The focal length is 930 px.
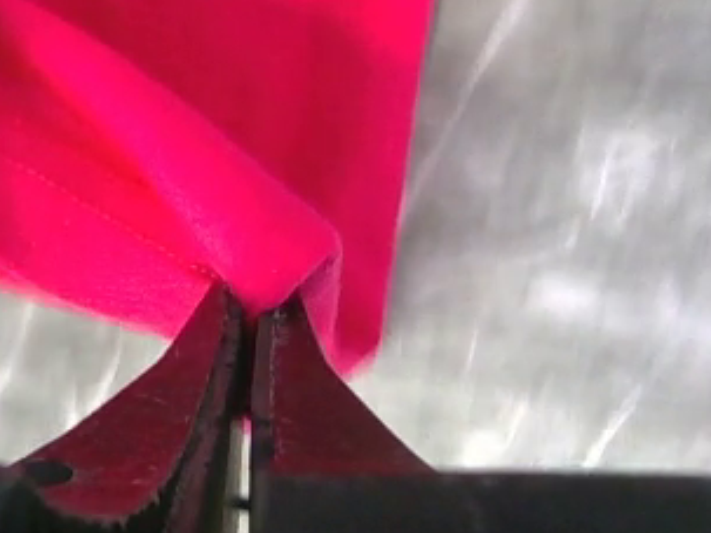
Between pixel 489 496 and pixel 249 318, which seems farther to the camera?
pixel 249 318

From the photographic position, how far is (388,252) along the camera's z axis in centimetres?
23.1

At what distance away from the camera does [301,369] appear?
0.346 ft

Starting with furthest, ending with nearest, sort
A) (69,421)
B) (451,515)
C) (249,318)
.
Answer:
(69,421), (249,318), (451,515)

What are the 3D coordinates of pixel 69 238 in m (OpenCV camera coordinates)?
(-0.051, -0.005, 0.160)

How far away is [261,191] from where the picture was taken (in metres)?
0.142

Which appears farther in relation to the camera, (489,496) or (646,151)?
(646,151)

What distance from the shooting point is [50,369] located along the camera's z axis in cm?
28.0

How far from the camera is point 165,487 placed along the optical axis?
72 millimetres

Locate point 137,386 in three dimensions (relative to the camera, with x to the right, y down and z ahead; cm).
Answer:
(-2.4, 1.3, 10.0)

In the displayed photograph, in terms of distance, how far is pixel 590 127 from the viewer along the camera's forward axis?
0.211 metres

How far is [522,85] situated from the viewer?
0.685 feet

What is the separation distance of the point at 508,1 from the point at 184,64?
76 millimetres

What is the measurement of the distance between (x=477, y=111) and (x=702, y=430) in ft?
0.339

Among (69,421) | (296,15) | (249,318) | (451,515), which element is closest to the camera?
(451,515)

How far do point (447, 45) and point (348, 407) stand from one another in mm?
131

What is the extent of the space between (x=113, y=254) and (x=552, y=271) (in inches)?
4.54

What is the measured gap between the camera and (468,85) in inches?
8.31

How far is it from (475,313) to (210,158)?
11.6 cm

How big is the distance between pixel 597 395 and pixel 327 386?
161 mm

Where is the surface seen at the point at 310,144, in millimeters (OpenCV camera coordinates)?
(-11, -29, 218)

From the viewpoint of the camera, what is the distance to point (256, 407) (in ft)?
0.313
